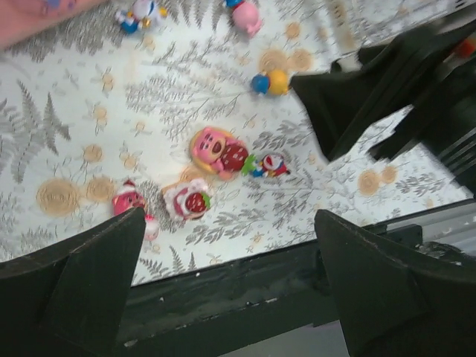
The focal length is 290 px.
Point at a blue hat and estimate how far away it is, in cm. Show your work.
Pixel: (260, 82)
Edges: (251, 81), (268, 86)
Size in pixels = √((268 − 251)² + (86 − 81)²) = 18 px
Physical size ≈ 2.1 cm
Distance from the camera = focal length × physical size / size in pixels = 290 × 2.1 / 18 = 33.8 cm
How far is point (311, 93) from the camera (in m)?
0.221
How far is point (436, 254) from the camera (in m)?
0.332
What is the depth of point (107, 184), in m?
0.315
